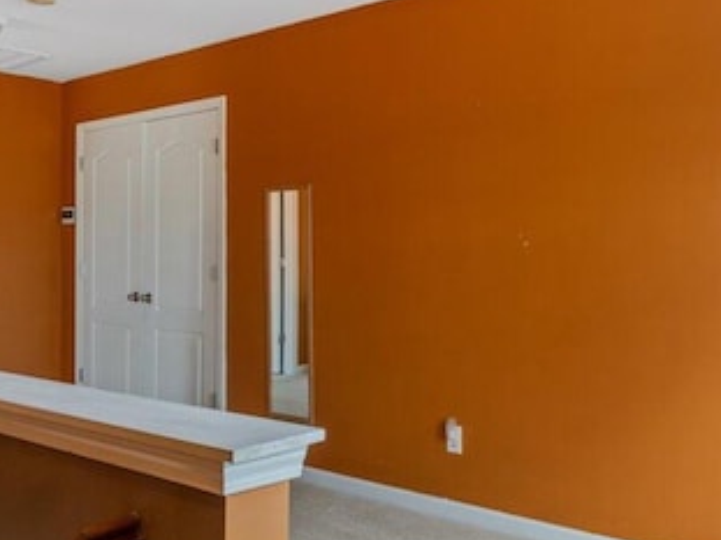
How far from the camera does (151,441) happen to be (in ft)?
3.98

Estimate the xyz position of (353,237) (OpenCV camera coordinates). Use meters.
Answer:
(-0.03, -0.16, 3.96)

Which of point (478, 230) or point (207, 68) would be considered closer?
point (478, 230)

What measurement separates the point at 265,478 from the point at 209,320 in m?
3.73

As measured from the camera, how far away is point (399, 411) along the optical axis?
376 centimetres

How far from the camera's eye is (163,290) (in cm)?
511

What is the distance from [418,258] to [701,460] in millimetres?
1513

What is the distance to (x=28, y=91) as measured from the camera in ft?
18.6

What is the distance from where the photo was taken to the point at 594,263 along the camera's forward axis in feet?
10.1

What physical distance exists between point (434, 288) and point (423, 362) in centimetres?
35

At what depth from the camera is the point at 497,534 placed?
3.33m

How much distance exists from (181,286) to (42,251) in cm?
138

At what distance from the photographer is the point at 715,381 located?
2.75m

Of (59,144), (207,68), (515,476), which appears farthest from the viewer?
(59,144)

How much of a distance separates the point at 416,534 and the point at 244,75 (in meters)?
2.65

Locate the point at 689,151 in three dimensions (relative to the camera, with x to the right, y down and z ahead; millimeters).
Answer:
(1205, -432, 2823)

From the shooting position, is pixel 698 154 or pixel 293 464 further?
pixel 698 154

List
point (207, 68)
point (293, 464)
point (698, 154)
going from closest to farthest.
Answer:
point (293, 464) → point (698, 154) → point (207, 68)

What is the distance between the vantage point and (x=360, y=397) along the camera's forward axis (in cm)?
392

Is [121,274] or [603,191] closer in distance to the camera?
[603,191]

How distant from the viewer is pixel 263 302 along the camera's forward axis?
4442 millimetres

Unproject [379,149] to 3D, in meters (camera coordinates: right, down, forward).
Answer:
(0.10, -0.58, 3.85)

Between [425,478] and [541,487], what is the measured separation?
0.62 meters
